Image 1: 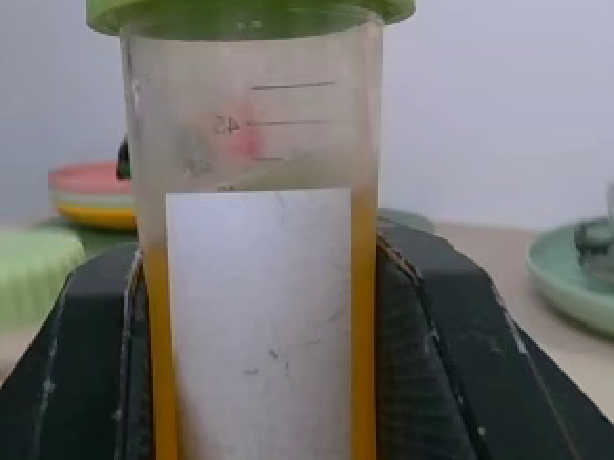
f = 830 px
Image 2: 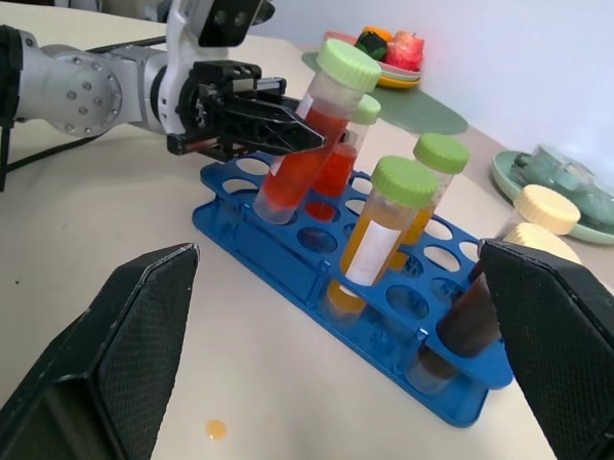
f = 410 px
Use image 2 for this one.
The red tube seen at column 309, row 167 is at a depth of 243 millimeters.
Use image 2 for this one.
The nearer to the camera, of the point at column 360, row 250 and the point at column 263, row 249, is the point at column 360, row 250.
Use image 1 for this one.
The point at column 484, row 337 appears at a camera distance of 74 millimeters.
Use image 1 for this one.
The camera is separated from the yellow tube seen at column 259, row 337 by 79 millimeters.
